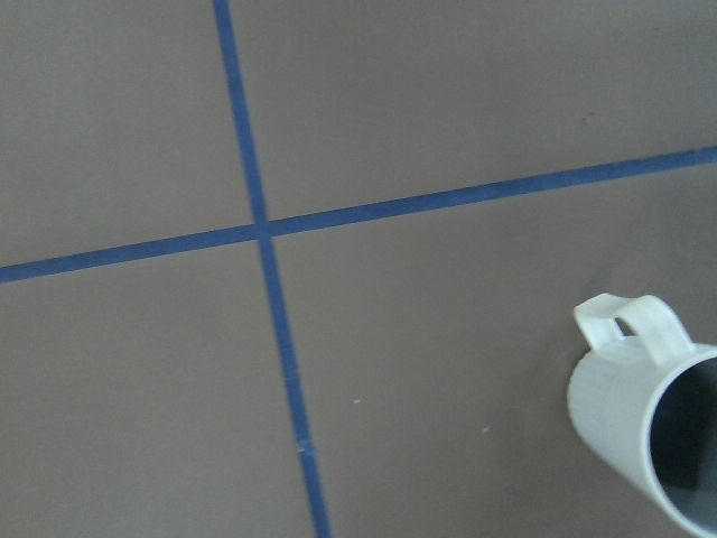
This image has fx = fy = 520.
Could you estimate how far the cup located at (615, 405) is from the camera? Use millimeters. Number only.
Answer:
273
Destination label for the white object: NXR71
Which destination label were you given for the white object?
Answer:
NXR71
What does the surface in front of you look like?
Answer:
It is a flat, dull grey-brown surface crossed by blue lines.
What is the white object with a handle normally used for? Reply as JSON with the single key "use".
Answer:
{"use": "holding drinks"}
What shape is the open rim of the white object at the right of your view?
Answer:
Round
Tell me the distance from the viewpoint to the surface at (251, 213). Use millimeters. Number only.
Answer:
317
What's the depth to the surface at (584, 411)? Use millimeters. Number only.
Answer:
294
